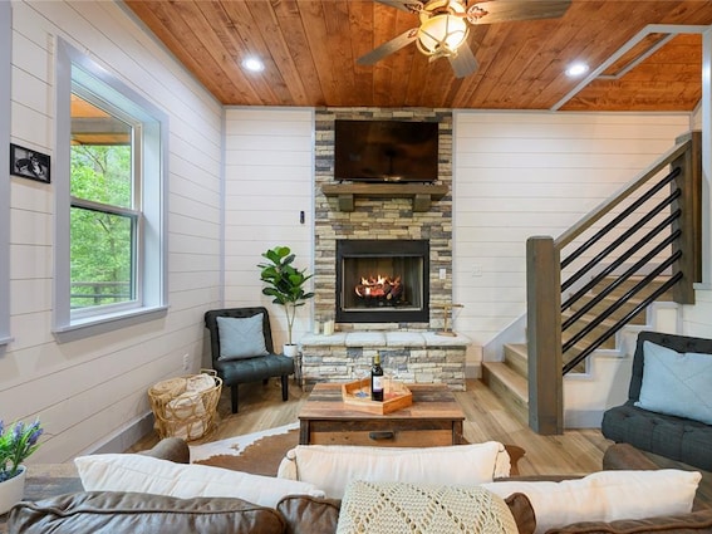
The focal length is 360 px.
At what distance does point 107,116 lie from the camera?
8.76ft

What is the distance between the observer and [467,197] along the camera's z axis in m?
4.17

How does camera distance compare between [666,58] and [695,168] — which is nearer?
[695,168]

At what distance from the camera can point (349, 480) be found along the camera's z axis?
0.96 m

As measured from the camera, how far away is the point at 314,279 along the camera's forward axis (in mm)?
4181

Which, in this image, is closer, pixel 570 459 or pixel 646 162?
pixel 570 459

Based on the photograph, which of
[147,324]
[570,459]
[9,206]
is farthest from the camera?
[147,324]

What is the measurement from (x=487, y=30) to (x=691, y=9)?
4.56 ft

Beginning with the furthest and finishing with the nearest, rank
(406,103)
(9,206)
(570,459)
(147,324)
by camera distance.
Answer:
(406,103), (147,324), (570,459), (9,206)

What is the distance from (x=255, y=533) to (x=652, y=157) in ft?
17.1

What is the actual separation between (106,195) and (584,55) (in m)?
3.96

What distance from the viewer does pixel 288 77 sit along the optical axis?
3.48 meters

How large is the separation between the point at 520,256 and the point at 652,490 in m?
3.59

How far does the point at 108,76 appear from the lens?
2.42 m

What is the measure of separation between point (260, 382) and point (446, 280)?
2336mm

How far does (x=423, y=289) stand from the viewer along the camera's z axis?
418 centimetres

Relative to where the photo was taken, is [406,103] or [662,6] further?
[406,103]

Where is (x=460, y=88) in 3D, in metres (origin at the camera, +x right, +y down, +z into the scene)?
(1.06, -1.80, 3.65)

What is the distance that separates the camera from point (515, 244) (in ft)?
13.6

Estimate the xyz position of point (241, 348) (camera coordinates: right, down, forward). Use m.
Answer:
(-1.08, 0.78, 3.54)

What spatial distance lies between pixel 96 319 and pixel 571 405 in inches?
134

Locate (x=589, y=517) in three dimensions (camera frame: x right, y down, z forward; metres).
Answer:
(0.53, 0.57, 0.81)

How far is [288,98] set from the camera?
396 centimetres
